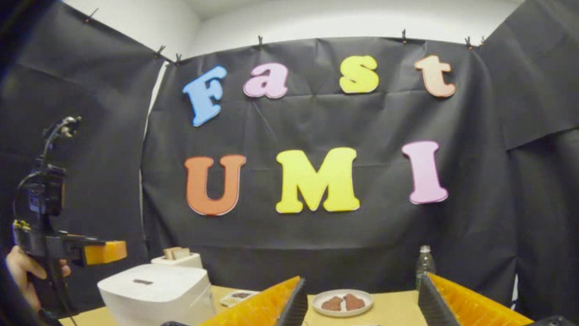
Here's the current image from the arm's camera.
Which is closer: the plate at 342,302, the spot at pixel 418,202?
The plate at 342,302, by the look of it.
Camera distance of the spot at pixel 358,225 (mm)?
Roughly 950 mm.
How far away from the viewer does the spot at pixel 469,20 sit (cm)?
Somewhere near 126.2 cm.
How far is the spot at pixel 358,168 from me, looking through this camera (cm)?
That's 102.4 cm.
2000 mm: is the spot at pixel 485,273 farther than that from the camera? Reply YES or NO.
NO
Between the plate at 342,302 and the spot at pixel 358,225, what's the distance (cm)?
Best guess: 36.9 cm.
